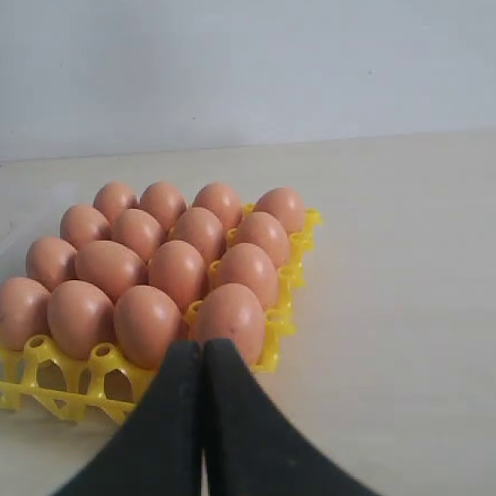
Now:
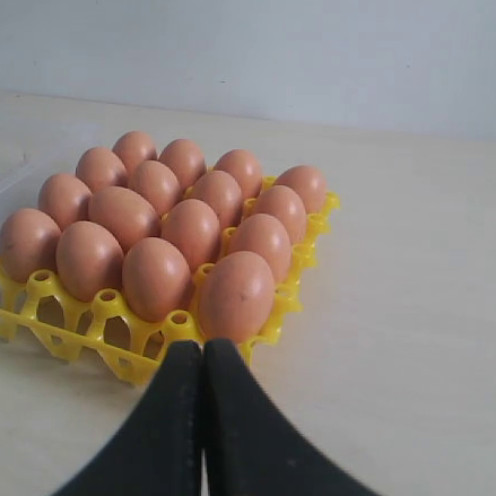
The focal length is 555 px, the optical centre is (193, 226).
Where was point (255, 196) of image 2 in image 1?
[236, 225]
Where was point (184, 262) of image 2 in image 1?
[173, 304]
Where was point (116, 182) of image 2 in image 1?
[99, 236]
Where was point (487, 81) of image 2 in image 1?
[449, 74]
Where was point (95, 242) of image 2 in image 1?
[83, 299]
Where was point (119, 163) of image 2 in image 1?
[100, 216]
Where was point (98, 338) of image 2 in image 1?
[100, 395]
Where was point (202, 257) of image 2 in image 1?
[190, 295]
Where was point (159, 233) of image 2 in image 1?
[146, 279]
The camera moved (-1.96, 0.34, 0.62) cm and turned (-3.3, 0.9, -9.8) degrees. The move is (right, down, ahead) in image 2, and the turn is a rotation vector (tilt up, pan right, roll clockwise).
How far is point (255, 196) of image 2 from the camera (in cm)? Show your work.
In image 1: (236, 225)
Lens distortion: small
Without the rotation = (236, 225) rotated by (3.3, -0.9, 9.8) degrees = (230, 200)
Parallax in x = 230 - 255 = -25 px
Pixels from centre = 230 - 193 = 37 px
Depth = (focal length * move right - pixels from centre * move ahead) / parallax = (555 * (-1.96) - 37 * 0.62) / (-25) = (-1087.8 - 22.94) / (-25) = -1110.74 / (-25) = 44.4 cm
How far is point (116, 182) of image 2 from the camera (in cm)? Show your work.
In image 1: (99, 236)
Lens distortion: small
Without the rotation = (99, 236) rotated by (3.3, -0.9, 9.8) degrees = (92, 187)
Parallax in x = 92 - 116 = -24 px
Pixels from centre = 92 - 193 = -101 px
Depth = (focal length * move right - pixels from centre * move ahead) / parallax = (555 * (-1.96) - (-101) * 0.62) / (-24) = (-1087.8 - (-62.62)) / (-24) = -1025.18 / (-24) = 42.7 cm
